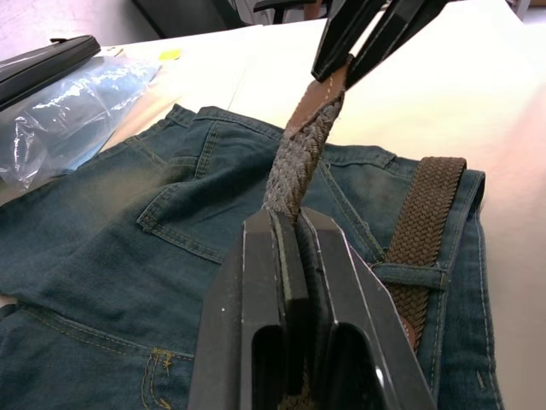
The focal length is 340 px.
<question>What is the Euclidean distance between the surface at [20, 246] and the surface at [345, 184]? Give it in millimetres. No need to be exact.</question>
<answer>352</answer>
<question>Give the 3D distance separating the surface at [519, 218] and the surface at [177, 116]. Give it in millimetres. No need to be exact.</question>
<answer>423</answer>
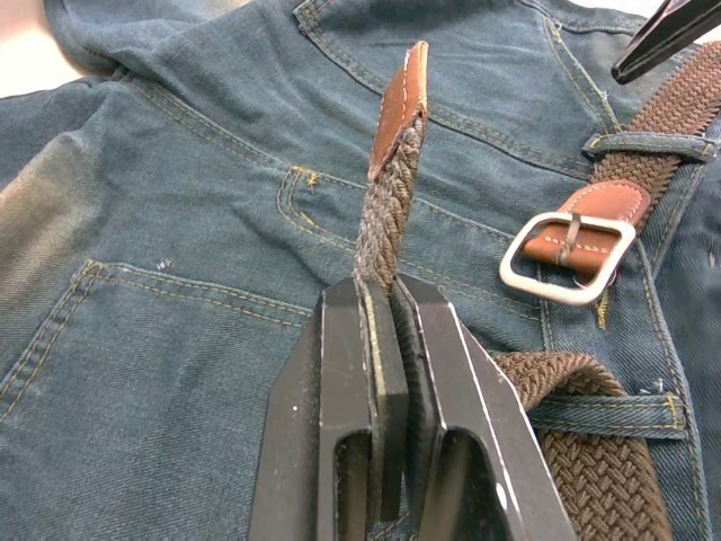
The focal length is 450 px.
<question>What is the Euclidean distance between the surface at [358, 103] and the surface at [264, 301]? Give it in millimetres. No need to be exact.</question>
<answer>143</answer>
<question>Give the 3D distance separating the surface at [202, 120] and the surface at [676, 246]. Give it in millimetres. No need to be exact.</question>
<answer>255</answer>
